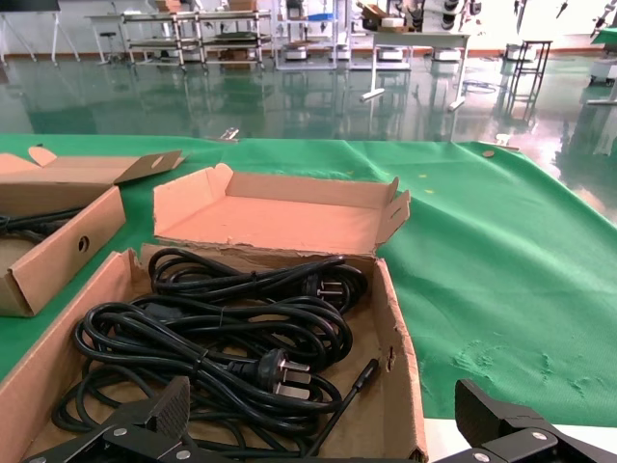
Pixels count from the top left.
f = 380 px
(1) Where in the image do you see any short-flap box, and how far from the camera (in inches)?
Solution: [58, 251], 14.4 in
(2) What depth does the camera see point [380, 89] at in inches? Answer in a sentence.
Solution: The camera is 142.7 in from point [380, 89].
(3) Can you tell me which is farther away, point [495, 370] or point [278, 112]? Answer in a sentence.
Solution: I think point [278, 112].
(4) Point to any box wall.
Solution: [400, 387]
